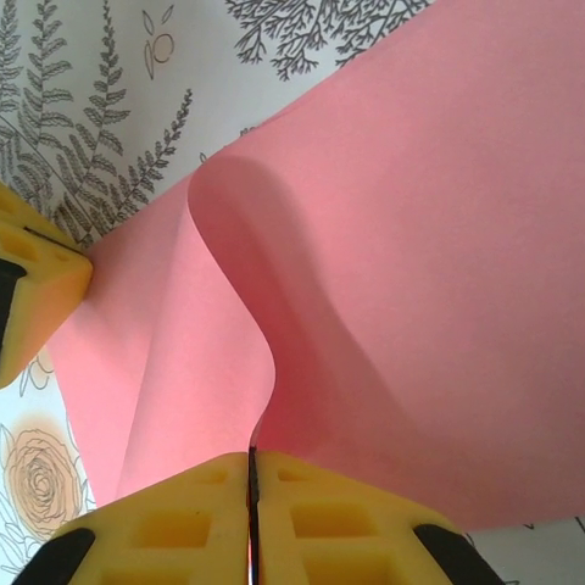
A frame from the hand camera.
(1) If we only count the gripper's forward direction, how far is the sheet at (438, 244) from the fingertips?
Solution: Roughly 1.8 cm ahead of the tips.
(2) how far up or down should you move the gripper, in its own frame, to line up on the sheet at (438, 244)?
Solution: Move 4.1 cm up.
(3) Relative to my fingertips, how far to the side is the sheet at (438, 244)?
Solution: Estimate: 3.6 cm to the right.
